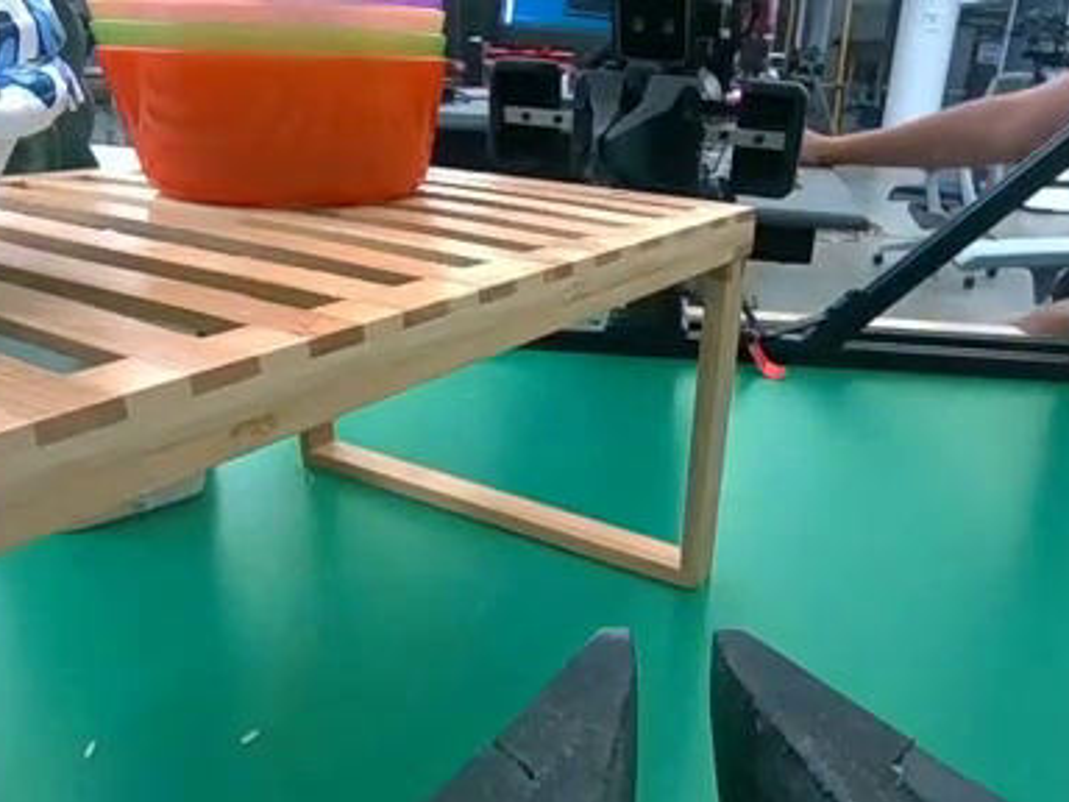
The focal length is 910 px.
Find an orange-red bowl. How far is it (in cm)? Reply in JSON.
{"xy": [271, 129], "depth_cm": 28.4}
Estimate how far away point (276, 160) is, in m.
0.290
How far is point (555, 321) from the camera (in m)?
0.253
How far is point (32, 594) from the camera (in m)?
0.393
